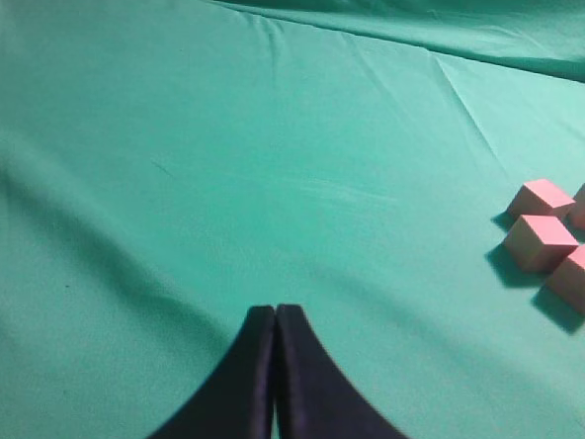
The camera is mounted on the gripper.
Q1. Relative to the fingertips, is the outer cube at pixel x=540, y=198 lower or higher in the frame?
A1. higher

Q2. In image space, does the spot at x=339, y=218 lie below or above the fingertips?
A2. above

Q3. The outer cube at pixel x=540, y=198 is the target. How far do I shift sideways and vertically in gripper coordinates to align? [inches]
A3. right: 8.0 / down: 2.0

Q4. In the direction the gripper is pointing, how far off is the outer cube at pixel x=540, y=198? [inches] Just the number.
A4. 10.0

